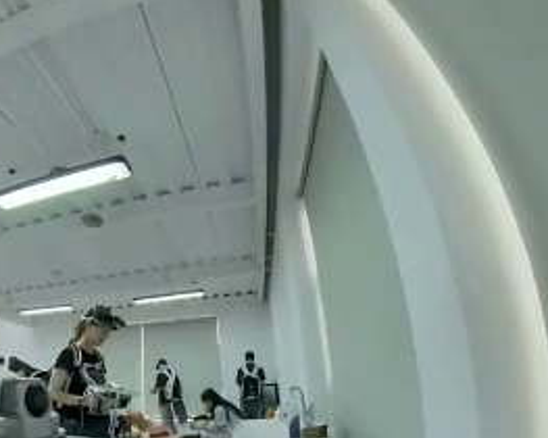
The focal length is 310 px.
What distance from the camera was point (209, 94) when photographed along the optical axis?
1857mm

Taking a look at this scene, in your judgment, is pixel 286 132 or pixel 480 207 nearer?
pixel 480 207

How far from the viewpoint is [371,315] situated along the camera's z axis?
1.296 m

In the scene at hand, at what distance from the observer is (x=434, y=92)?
0.680 meters

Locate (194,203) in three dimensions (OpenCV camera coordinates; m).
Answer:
(-0.623, -0.138, 2.502)

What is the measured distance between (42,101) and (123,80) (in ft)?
1.659

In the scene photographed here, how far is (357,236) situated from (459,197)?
34.38 inches

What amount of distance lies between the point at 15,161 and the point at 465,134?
8.233 feet

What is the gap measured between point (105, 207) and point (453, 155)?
2553mm

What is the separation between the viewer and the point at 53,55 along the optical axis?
1.369m

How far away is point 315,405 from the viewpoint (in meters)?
1.789

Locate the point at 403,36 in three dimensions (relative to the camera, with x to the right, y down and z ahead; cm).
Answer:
(32.2, -45.0, 76.3)

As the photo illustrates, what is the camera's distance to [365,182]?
1.318 metres

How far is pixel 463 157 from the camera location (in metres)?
0.608

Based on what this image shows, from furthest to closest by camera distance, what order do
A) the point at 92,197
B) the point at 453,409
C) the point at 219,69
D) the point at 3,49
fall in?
the point at 92,197 > the point at 219,69 > the point at 3,49 > the point at 453,409

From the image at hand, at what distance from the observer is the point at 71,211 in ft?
8.022

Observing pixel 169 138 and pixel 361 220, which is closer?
pixel 361 220

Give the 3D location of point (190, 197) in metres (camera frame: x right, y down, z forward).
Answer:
(-0.660, -0.191, 2.520)

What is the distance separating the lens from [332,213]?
1.750 m

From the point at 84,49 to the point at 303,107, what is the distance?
1.144 meters

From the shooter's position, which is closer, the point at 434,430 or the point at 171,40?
the point at 434,430

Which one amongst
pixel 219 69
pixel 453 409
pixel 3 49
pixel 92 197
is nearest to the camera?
pixel 453 409

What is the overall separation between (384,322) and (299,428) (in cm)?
56.6
